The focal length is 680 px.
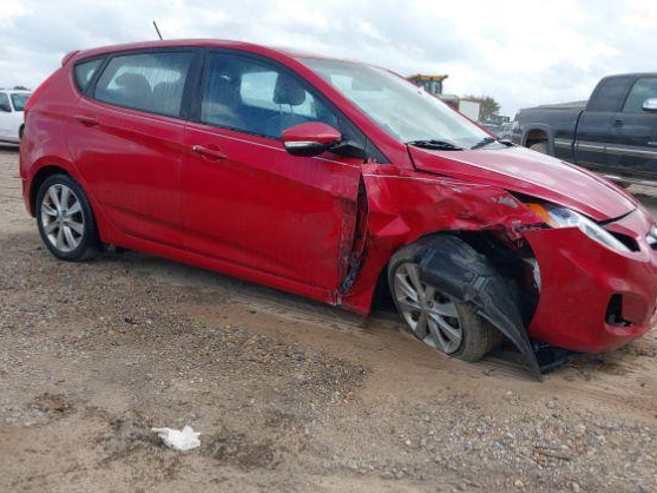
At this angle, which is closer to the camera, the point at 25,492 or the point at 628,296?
the point at 25,492

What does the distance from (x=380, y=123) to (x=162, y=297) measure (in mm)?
1966

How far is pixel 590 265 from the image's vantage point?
3228 millimetres

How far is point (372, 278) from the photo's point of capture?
3.86 m

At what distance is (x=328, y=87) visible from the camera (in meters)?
4.00

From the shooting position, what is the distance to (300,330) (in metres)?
4.13

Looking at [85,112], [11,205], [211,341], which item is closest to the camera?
[211,341]

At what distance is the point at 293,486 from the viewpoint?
2614mm

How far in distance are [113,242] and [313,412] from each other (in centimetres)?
262

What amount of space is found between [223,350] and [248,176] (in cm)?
106

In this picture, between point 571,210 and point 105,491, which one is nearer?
point 105,491

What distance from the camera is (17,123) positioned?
50.1 feet

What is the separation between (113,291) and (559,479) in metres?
3.30

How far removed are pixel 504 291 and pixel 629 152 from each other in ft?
23.7

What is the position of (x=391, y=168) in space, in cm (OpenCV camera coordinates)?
(34, -42, 369)

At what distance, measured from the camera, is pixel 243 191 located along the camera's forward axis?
416cm

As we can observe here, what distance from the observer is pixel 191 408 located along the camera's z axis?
3.17 meters

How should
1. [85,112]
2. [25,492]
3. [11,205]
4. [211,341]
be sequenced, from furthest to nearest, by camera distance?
[11,205]
[85,112]
[211,341]
[25,492]

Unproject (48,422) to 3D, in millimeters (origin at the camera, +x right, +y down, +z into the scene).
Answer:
(-1242, 784, 3019)

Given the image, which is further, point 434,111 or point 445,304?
point 434,111

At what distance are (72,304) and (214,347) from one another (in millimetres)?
1260

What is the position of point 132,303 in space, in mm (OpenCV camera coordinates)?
(-1319, 386, 4585)

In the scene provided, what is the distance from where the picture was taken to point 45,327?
4132mm
